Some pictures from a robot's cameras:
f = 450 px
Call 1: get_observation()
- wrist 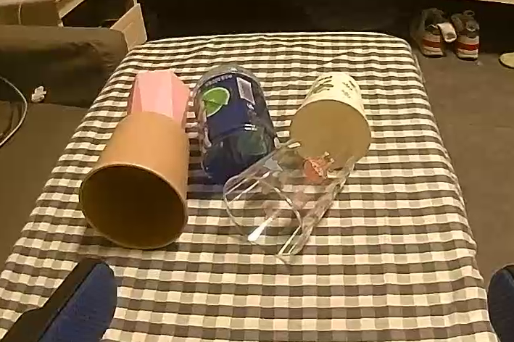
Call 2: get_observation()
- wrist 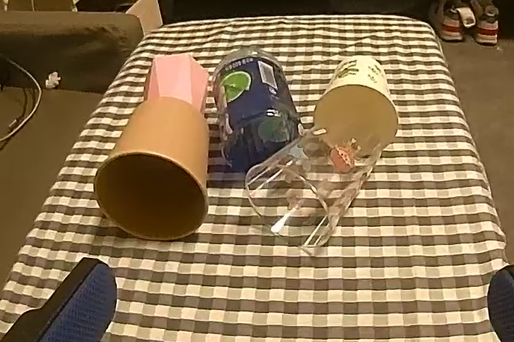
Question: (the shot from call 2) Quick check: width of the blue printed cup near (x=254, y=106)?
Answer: 6.3 cm

